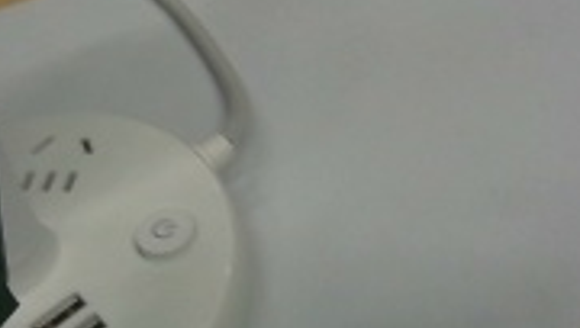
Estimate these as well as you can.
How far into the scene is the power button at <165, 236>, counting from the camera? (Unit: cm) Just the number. 18.1
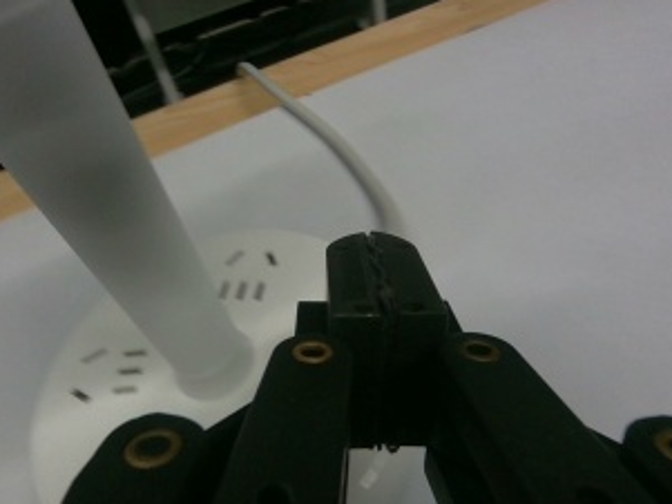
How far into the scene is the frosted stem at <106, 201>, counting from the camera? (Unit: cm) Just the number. 8.9
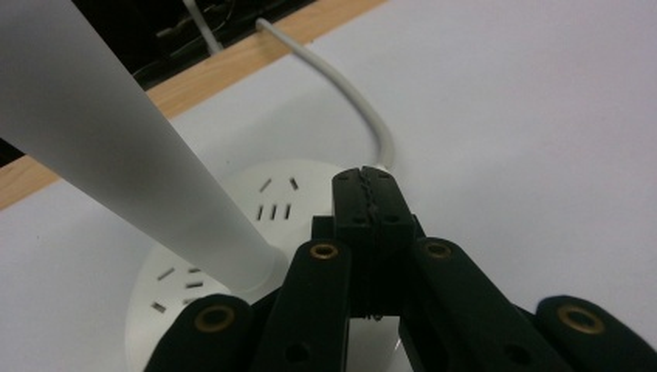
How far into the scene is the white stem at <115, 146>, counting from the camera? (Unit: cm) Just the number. 6.3
